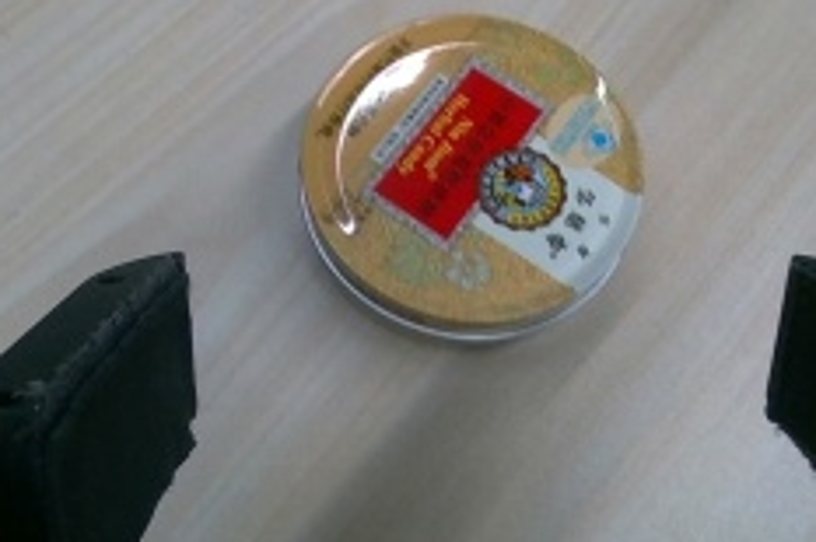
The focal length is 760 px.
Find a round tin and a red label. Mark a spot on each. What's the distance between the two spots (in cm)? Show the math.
Round tin: pixel (471, 169), depth: about 15.3 cm
Red label: pixel (485, 117), depth: about 15.7 cm
Offset in the image plane: about 1.2 cm
Depth offset = 15.7 - 15.3 = 0.4 cm
Straight-line distance = sqrt(offset in the image plane^2 + depth offset^2) = sqrt(1.2^2 + 0.4^2) = 1.3 cm
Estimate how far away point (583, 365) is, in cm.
16.4
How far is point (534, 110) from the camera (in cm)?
15.9
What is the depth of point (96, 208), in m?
0.170
